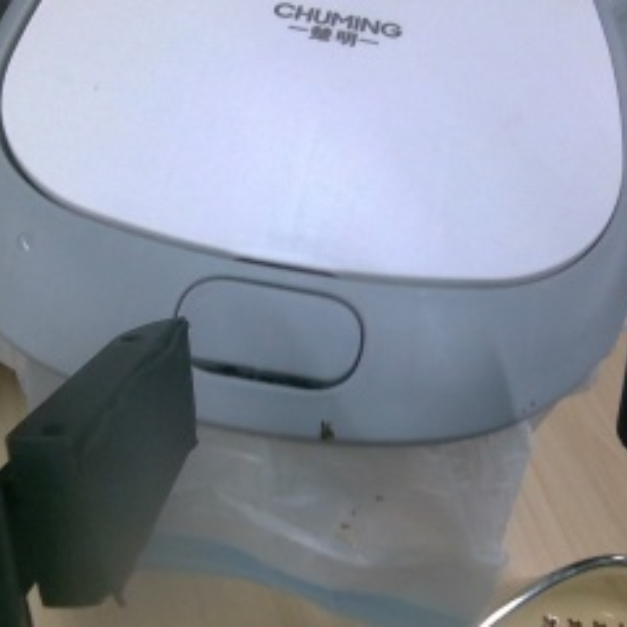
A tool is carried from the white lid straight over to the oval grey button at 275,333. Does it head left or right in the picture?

left

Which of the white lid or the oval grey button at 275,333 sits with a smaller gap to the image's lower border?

the oval grey button

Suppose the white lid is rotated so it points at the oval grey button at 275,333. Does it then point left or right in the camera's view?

left

